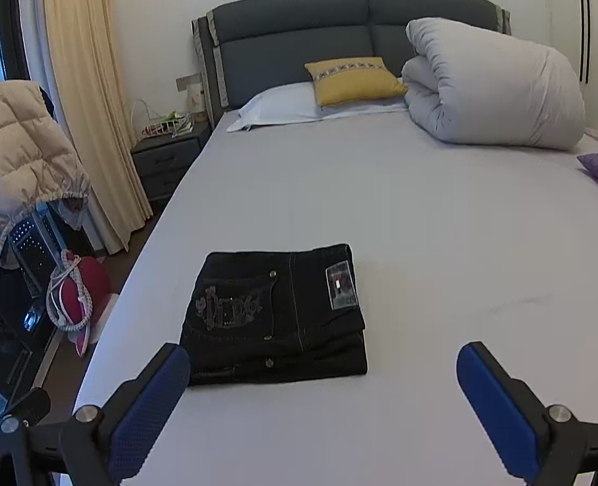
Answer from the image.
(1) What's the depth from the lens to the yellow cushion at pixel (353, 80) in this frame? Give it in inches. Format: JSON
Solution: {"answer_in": 58.2}
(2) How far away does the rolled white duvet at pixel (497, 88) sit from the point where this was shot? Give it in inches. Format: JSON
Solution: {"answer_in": 33.8}
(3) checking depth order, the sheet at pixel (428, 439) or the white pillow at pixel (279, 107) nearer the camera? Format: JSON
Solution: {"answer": "sheet"}
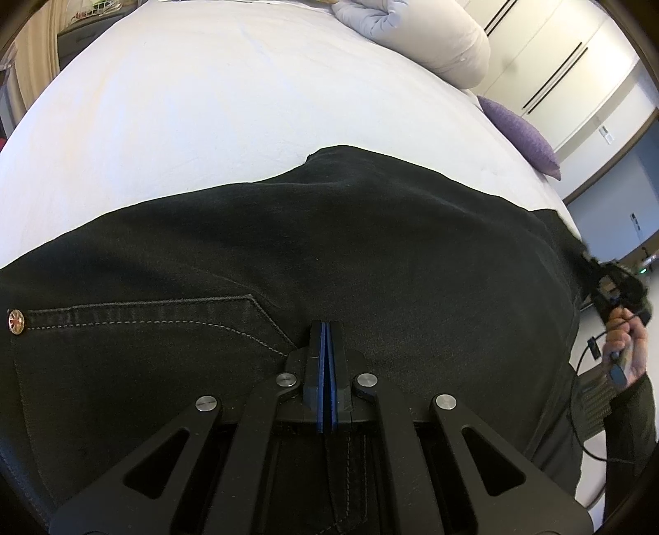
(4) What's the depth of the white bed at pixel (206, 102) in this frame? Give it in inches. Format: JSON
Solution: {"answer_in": 7.4}
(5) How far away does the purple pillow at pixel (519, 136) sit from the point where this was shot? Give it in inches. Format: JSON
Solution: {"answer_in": 27.1}
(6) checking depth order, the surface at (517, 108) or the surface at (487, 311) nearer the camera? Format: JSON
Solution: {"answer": "surface at (487, 311)"}
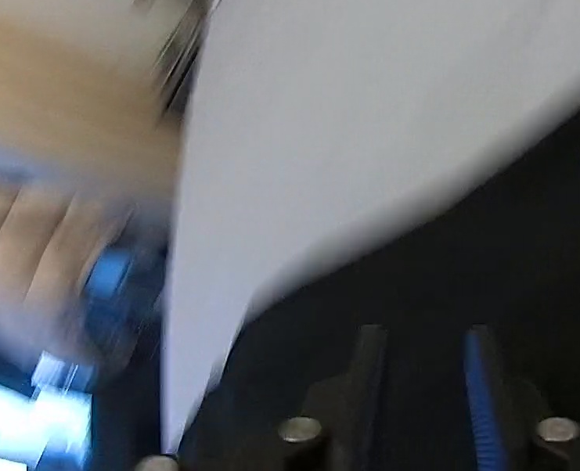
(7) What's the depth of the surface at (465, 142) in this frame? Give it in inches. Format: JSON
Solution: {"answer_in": 10.5}
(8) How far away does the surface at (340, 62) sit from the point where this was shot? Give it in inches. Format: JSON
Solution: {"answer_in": 18.1}
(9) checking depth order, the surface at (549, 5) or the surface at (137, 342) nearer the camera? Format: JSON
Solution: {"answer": "surface at (549, 5)"}
